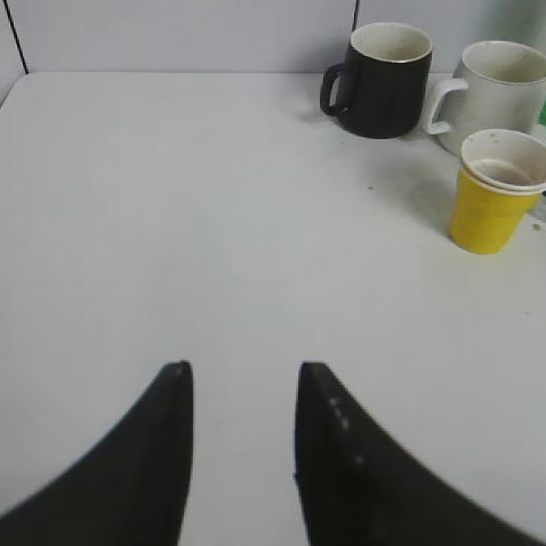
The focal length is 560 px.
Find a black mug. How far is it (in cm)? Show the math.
Position in the image: (384, 71)
Opposite edges: (363, 136), (386, 23)
Apparent size = √((386 - 363)² + (136 - 23)²) = 115 px
Physical size ≈ 11.8 cm
Depth = focal length · physical size / apparent size = 560 · 11.8 / 115 = 57.5 cm
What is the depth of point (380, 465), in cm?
7.9
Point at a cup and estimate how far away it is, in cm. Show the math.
Position in the image: (496, 89)
Opposite edges: (456, 68), (529, 130)
Apparent size = √((529 - 456)² + (130 - 68)²) = 96 px
Physical size ≈ 9.1 cm
Depth = focal length · physical size / apparent size = 560 · 9.1 / 96 = 53.1 cm
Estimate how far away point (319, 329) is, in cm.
42.4
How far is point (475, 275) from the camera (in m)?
0.462
